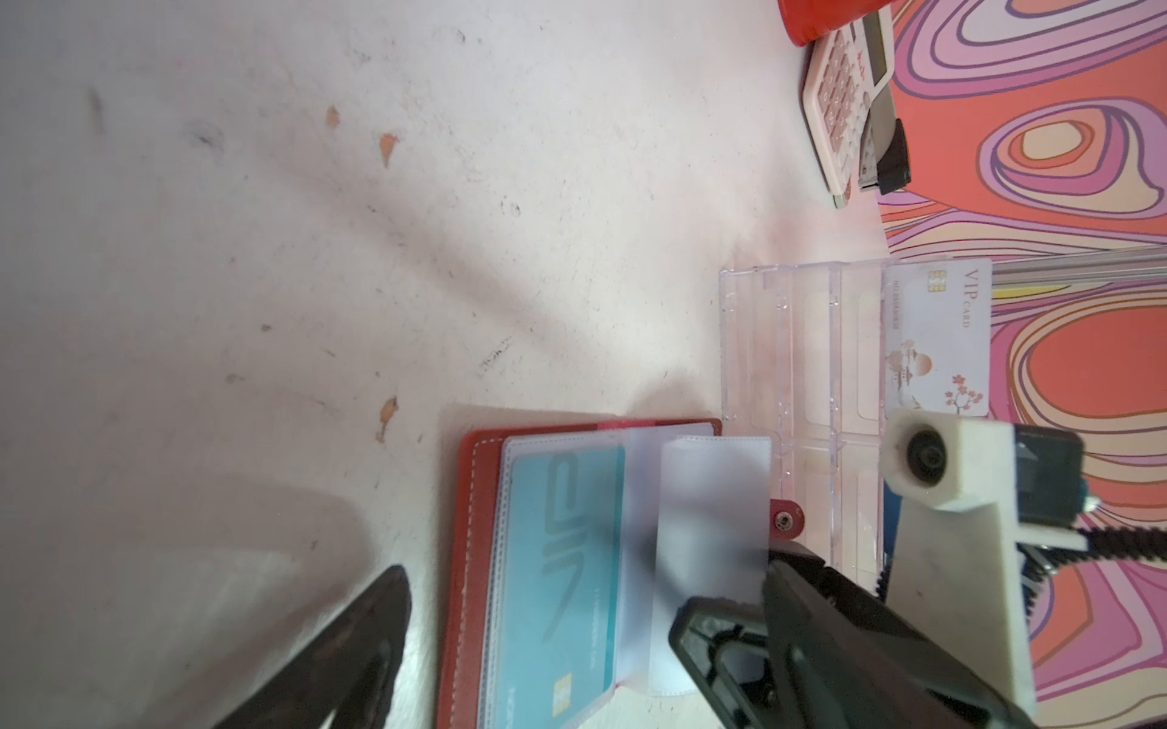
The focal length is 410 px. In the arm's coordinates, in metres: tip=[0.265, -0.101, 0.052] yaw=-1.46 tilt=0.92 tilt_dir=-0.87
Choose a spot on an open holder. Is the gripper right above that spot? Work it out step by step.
Open holder: at (470, 536)
Going straight down, the gripper lands at: (488, 542)
Gap right in the picture ≈ -0.006 m
Gap up in the picture ≈ 0.003 m
Picture right, in the arm's axes = (cos(yaw), sin(yaw)) = (cos(-1.46), sin(-1.46)) = (0.111, -0.994)
Picture up, in the arm's axes = (-sin(yaw), cos(yaw)) = (0.994, 0.111)
Move = gap right × picture right + gap up × picture up = -0.006 × (0.111, -0.994) + 0.003 × (0.994, 0.111) = (0.002, 0.006) m
Goal = tip + move = (0.265, -0.101) + (0.002, 0.006) = (0.267, -0.095) m
Length of the move = √(0.002² + 0.006²) = 0.006 m
Lined up (within 0.02 m)? 0.006 < 0.02, so yes
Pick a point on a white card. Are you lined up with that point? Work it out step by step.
White card: at (941, 341)
Going straight down, the gripper lands at: (488, 542)
Gap right in the picture ≈ 0.258 m
Gap up in the picture ≈ 0.059 m
Picture right, in the arm's axes = (cos(yaw), sin(yaw)) = (cos(-1.46), sin(-1.46)) = (0.111, -0.994)
Picture up, in the arm's axes = (-sin(yaw), cos(yaw)) = (0.994, 0.111)
Move = gap right × picture right + gap up × picture up = 0.258 × (0.111, -0.994) + 0.059 × (0.994, 0.111) = (0.087, -0.250) m
Goal = tip + move = (0.265, -0.101) + (0.087, -0.250) = (0.352, -0.351) m
Length of the move = √(0.087² + (-0.250)²) = 0.265 m
Lined up (within 0.02 m)? 0.265 ≥ 0.02, so no
